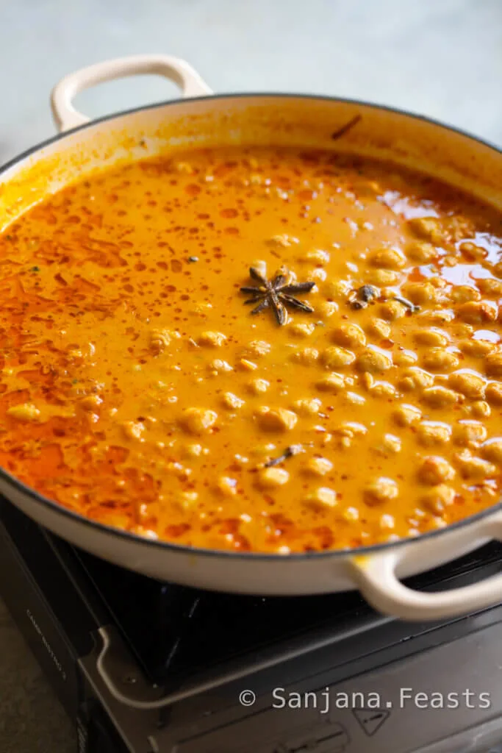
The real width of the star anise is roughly 40 millimetres.
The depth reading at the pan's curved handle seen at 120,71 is 840 millimetres.
